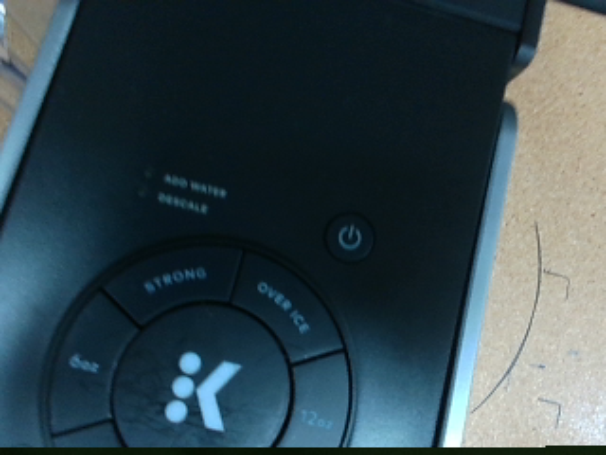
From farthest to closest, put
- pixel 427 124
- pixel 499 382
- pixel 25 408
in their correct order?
pixel 499 382 > pixel 427 124 > pixel 25 408

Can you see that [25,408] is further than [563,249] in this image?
No

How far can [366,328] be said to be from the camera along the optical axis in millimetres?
136

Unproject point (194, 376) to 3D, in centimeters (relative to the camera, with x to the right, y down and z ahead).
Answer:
(-2.6, 3.3, 12.9)

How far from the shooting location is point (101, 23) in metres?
0.141

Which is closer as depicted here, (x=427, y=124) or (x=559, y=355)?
(x=427, y=124)

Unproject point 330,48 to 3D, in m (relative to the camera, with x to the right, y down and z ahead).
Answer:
(0.005, -0.045, 0.147)

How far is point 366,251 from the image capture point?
13.9 centimetres

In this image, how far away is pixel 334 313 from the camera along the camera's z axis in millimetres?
135

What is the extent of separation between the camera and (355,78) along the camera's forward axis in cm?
14.6

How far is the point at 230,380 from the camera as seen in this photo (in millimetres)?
130

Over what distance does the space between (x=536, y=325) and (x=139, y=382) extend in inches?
15.73

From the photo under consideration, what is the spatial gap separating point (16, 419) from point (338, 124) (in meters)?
0.098

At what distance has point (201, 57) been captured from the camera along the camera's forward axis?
142 millimetres

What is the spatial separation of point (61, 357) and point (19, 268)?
0.072ft

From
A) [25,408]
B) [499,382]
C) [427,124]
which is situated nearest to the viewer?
[25,408]

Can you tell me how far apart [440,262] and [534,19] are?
2.78 inches

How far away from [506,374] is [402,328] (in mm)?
353

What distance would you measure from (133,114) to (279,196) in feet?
0.129

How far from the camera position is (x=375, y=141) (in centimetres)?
14.4

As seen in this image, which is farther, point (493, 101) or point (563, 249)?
point (563, 249)

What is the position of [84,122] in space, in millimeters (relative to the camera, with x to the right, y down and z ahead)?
(-53, -24, 136)

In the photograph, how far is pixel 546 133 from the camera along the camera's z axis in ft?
1.589
